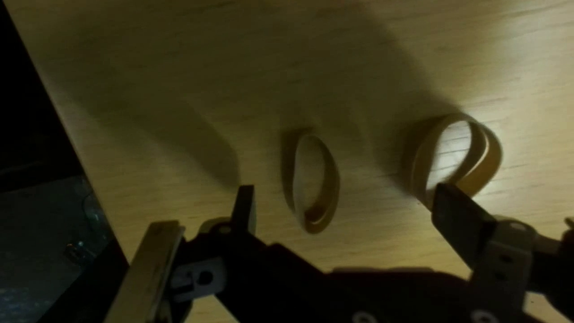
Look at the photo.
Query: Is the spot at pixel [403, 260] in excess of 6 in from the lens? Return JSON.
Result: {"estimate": true}
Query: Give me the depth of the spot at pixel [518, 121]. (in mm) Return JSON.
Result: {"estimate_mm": 160}
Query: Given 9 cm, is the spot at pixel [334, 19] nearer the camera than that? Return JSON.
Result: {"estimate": false}
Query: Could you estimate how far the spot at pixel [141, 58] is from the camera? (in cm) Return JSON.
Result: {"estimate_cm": 16.1}
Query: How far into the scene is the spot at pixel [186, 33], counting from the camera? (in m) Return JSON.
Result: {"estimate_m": 0.156}
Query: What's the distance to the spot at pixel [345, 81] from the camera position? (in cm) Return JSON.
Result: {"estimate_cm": 15.9}
